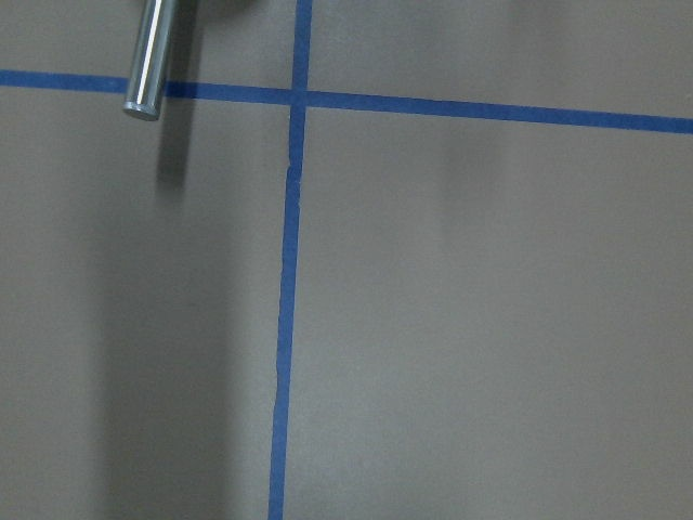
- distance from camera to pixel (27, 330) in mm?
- 326 mm
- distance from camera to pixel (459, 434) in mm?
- 344 mm
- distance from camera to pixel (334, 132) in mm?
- 326 mm
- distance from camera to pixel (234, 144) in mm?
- 324 mm
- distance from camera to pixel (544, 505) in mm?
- 351 mm
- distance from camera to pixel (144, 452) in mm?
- 335 mm
